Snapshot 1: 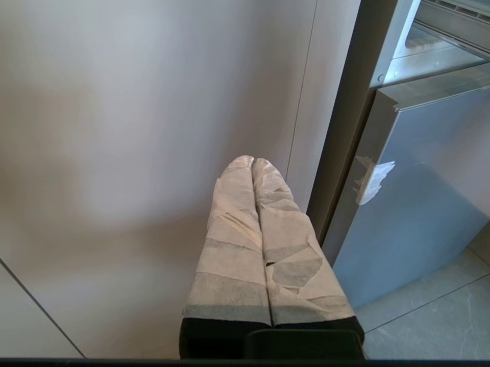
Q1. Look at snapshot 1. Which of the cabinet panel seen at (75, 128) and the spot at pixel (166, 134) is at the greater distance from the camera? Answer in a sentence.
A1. Of the cabinet panel seen at (75, 128) and the spot at pixel (166, 134), the more remote from the camera is the spot at pixel (166, 134).

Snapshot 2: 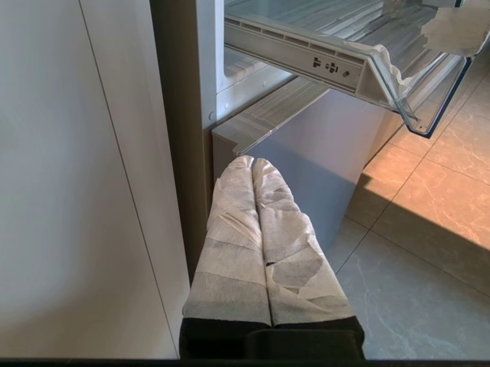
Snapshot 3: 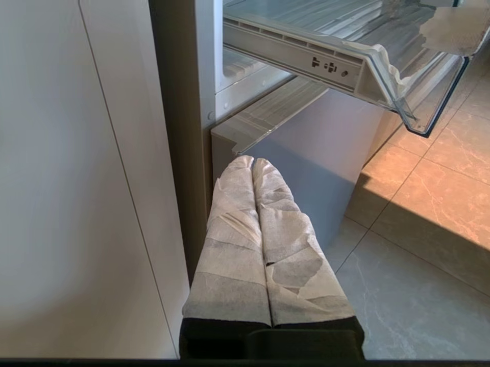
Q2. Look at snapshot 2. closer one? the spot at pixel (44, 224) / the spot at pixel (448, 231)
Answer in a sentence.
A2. Of the spot at pixel (44, 224) and the spot at pixel (448, 231), the lower depth value goes to the spot at pixel (44, 224).

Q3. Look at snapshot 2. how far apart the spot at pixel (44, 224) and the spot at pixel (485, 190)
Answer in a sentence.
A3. The estimated distance from the spot at pixel (485, 190) to the spot at pixel (44, 224) is 68 inches.

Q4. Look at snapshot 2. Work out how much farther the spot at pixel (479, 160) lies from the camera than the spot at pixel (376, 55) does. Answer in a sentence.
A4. The distance from the camera to the spot at pixel (479, 160) minus the distance to the spot at pixel (376, 55) comes out to 53 inches.

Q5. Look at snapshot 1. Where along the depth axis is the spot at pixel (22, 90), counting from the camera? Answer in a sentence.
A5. The camera's distance to the spot at pixel (22, 90) comes out to 12 inches.

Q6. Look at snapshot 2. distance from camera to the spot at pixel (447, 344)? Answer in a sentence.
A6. The distance from the camera to the spot at pixel (447, 344) is 40 inches.

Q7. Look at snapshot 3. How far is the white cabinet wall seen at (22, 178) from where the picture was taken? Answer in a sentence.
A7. Looking through the camera, the white cabinet wall seen at (22, 178) is about 10 inches away.

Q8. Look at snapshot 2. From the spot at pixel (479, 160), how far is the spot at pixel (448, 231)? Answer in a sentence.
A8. Between the spot at pixel (479, 160) and the spot at pixel (448, 231), the distance is 22 inches.

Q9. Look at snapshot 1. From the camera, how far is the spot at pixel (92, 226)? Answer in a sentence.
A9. The z-distance from the camera to the spot at pixel (92, 226) is 18 inches.

